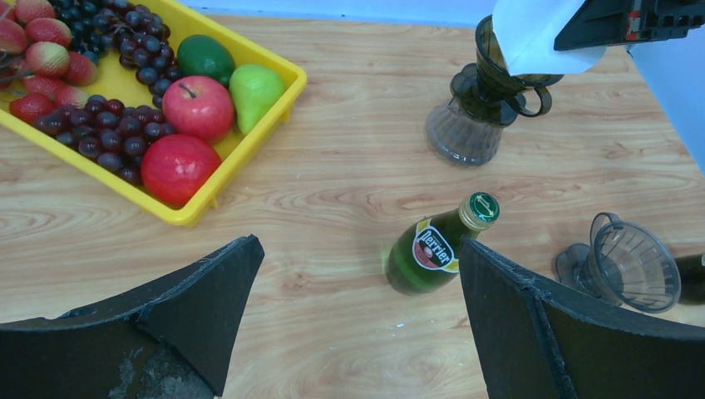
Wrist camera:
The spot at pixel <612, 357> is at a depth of 6.0 centimetres.
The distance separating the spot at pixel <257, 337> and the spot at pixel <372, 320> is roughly 12.4 centimetres.
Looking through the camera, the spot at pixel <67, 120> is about 37.5 centimetres away.
